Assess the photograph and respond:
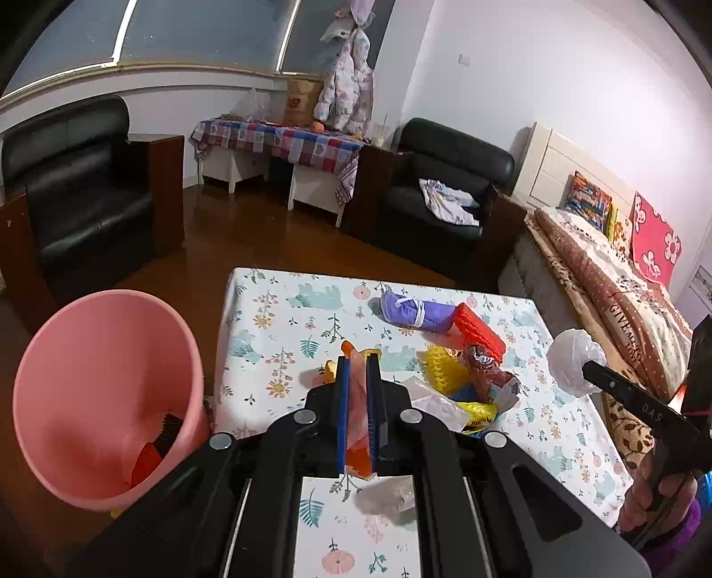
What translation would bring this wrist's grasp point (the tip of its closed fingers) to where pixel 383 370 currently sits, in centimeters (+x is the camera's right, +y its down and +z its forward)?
(2.8, 4.7, 15.1)

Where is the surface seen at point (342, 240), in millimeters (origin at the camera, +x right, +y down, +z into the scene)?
(-84, -296, 1514)

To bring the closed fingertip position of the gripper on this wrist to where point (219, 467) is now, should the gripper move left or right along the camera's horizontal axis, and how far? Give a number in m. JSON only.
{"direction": "left", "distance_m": 0.035}

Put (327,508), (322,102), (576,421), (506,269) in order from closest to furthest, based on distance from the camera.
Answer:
(327,508)
(576,421)
(506,269)
(322,102)

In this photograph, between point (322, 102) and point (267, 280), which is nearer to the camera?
point (267, 280)

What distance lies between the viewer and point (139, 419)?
27.0cm

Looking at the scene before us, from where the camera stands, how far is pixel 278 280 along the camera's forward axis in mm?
333

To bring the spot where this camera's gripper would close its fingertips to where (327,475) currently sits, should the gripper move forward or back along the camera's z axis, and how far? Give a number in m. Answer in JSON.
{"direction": "back", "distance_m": 0.066}

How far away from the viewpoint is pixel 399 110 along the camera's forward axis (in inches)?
62.81

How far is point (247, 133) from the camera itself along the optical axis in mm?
1424

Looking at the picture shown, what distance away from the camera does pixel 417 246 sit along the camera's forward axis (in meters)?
1.419

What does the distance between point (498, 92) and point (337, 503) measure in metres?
2.205

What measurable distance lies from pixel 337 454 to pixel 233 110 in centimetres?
218.9

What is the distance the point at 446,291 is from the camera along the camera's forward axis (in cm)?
40.9

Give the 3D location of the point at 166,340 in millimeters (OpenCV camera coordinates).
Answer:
(-192, 48, 224)

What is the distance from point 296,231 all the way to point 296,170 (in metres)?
0.399

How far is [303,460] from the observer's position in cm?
6.5

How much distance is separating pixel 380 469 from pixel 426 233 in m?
1.381

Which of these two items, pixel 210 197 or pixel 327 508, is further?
pixel 210 197

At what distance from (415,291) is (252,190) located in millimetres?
1854

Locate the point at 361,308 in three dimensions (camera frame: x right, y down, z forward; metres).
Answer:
(0.005, 0.019, 0.344)

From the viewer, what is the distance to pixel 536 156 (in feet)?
4.528

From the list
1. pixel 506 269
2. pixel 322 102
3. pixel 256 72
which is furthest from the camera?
pixel 256 72

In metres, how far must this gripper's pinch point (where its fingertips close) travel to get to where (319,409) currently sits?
0.048

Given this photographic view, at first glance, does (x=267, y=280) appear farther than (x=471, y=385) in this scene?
Yes

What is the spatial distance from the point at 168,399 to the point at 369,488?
11.58 inches

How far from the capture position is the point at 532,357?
0.351m
